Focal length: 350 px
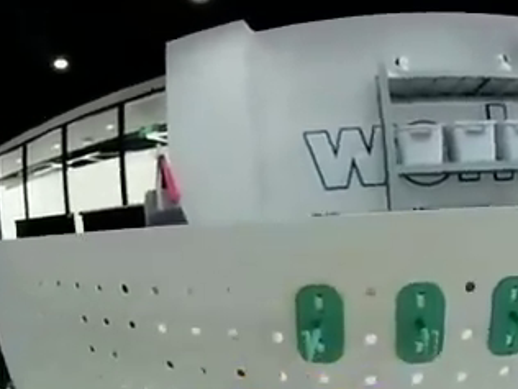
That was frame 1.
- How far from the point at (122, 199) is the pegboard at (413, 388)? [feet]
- 13.0ft.
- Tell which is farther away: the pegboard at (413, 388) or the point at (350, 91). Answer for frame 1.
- The point at (350, 91).
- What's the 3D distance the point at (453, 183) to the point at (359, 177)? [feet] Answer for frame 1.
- 2.3ft.
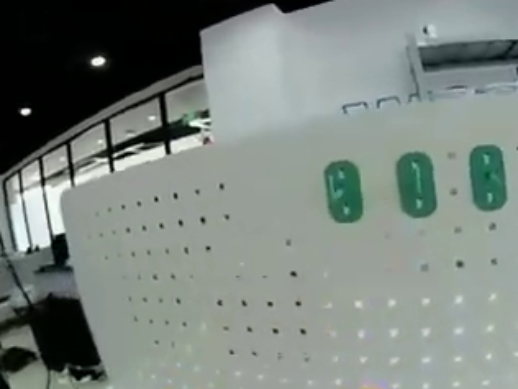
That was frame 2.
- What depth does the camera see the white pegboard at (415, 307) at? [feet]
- 0.7ft.
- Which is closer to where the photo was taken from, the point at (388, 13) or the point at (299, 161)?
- The point at (299, 161).
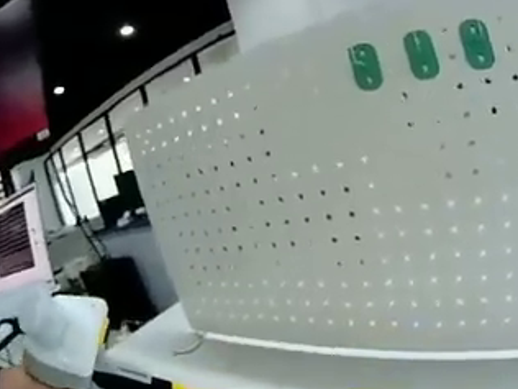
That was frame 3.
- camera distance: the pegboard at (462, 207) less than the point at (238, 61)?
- Yes.
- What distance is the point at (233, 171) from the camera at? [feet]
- 1.3ft.
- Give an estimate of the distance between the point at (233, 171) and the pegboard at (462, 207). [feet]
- 0.8ft.
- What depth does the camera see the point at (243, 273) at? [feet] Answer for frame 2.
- 1.0ft.
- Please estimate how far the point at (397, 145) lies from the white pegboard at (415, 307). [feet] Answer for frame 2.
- 0.4ft.
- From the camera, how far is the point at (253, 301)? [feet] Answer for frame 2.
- 1.0ft.
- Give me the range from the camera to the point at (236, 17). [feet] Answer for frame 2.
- 8.9ft.
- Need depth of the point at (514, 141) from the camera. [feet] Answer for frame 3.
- 0.8ft.
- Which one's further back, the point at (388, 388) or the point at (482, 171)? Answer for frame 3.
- The point at (388, 388).
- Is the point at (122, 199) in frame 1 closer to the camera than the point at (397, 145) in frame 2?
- No.
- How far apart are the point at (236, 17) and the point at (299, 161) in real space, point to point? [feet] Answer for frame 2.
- 9.5ft.
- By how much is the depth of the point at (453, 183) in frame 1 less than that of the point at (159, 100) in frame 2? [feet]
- 5.8ft.
